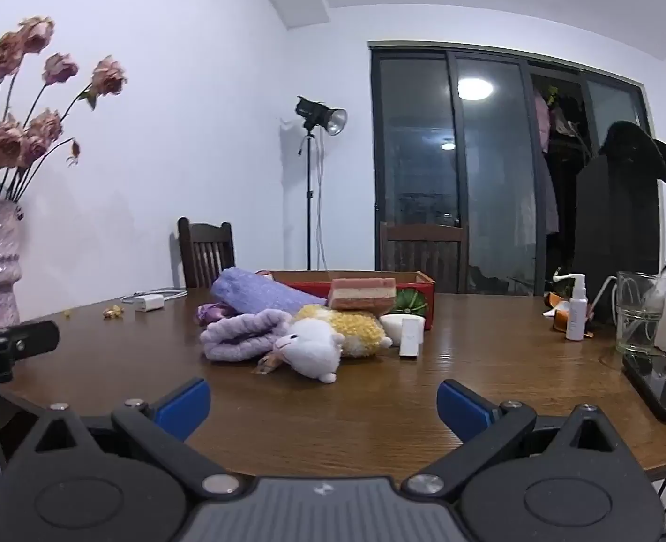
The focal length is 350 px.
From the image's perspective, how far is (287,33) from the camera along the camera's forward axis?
86.00 inches

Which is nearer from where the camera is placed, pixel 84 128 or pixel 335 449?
pixel 335 449

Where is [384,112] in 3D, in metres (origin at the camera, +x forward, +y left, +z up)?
(2.258, -0.362, 1.118)

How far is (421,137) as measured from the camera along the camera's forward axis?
223.5cm

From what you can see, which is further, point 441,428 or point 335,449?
point 441,428

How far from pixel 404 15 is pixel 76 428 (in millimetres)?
2837

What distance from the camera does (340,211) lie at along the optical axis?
87.94 inches

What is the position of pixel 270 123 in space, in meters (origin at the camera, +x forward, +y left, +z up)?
(2.005, 0.382, 0.921)

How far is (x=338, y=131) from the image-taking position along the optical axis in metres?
2.004

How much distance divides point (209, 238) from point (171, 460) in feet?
4.351

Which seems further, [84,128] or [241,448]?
[84,128]

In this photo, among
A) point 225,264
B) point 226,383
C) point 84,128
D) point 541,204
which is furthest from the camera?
point 541,204

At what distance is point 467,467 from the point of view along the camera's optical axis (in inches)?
2.29

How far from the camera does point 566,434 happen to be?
0.062 meters

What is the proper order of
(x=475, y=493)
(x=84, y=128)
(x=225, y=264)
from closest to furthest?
(x=475, y=493)
(x=84, y=128)
(x=225, y=264)

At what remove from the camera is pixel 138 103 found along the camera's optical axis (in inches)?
34.60

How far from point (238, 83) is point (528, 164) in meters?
1.920

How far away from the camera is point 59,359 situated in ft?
1.099

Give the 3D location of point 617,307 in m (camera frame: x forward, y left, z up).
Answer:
(0.370, -0.402, -0.040)

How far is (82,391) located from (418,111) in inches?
96.97

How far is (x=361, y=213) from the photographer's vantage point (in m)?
2.216

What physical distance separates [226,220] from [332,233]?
86.0cm

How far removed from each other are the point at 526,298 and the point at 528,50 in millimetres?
2248
